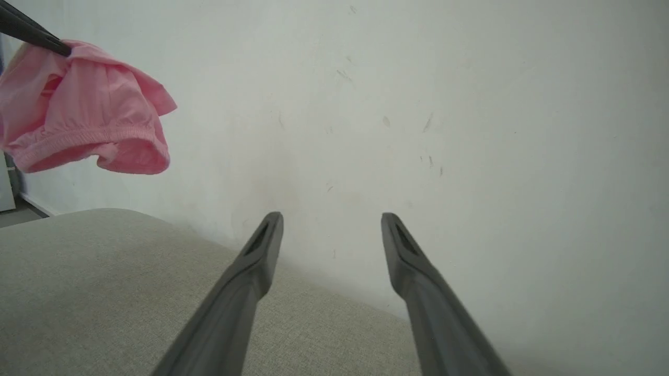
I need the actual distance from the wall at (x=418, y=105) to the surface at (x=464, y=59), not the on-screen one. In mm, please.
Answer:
82 millimetres.
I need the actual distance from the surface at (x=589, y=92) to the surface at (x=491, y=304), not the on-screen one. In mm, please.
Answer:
315 millimetres.
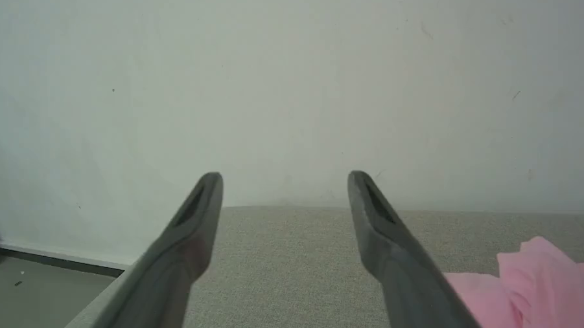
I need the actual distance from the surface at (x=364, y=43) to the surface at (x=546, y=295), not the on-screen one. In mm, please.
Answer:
378 millimetres.
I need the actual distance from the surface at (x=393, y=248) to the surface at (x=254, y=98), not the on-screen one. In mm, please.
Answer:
501 millimetres.
